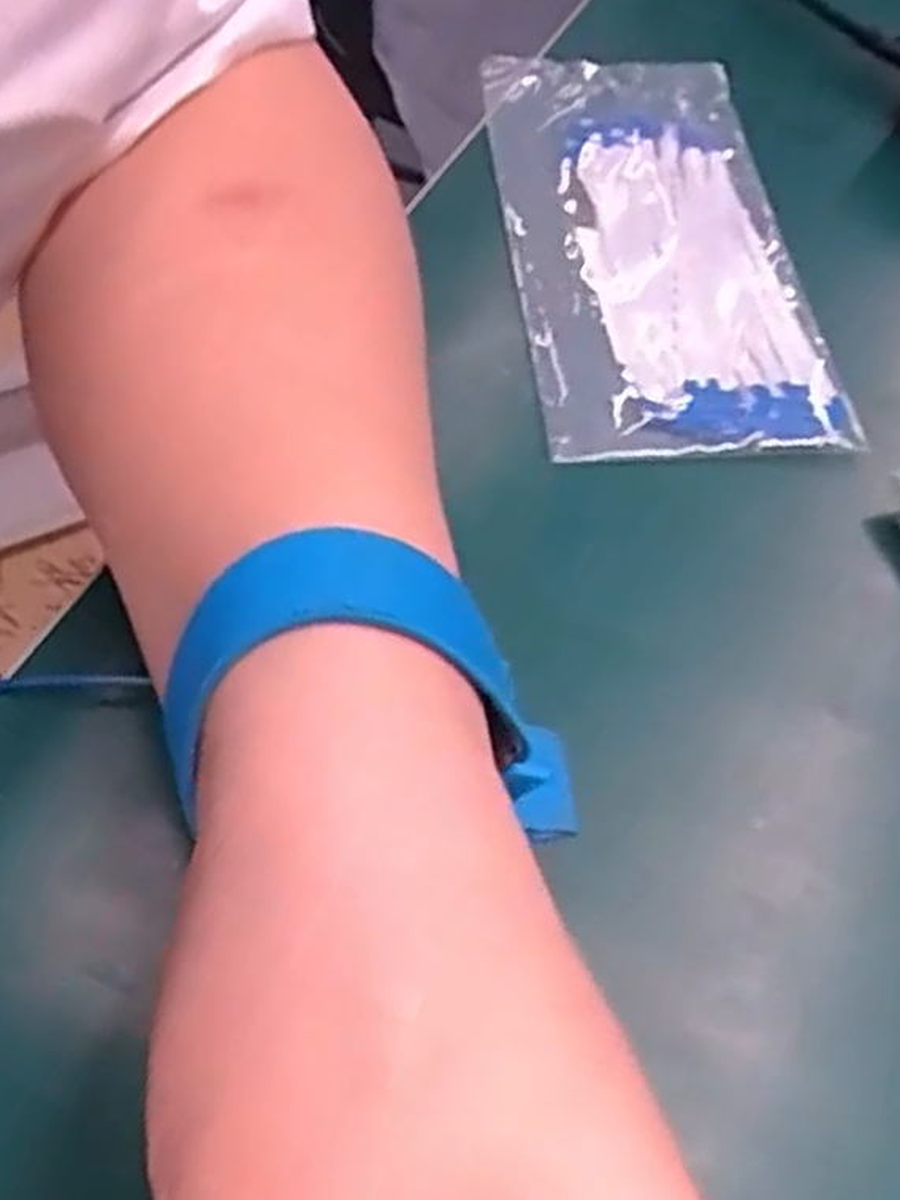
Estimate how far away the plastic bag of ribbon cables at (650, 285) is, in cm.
34.6
